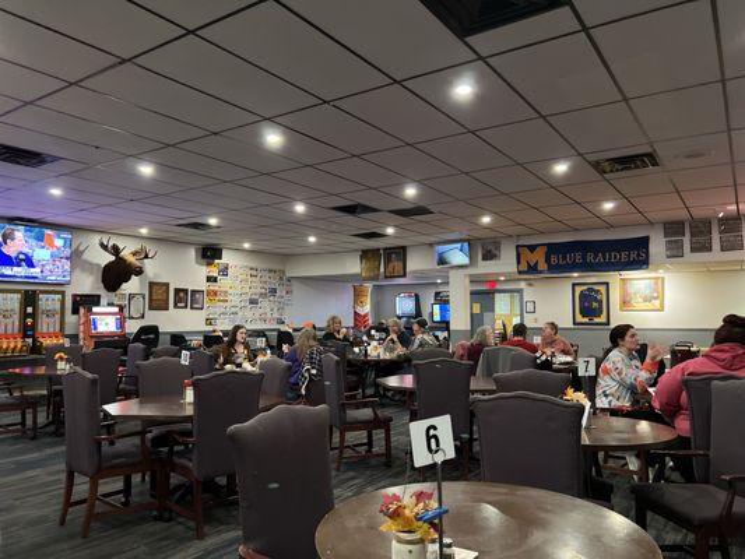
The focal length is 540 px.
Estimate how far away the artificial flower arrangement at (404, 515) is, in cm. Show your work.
Edges: (379, 507), (435, 507)
Physical size ≈ 14.8 cm
Apparent size = 435 - 379 = 56 px
Distance from the camera = focal length × physical size / apparent size = 540 × 14.8 / 56 = 142.7 cm
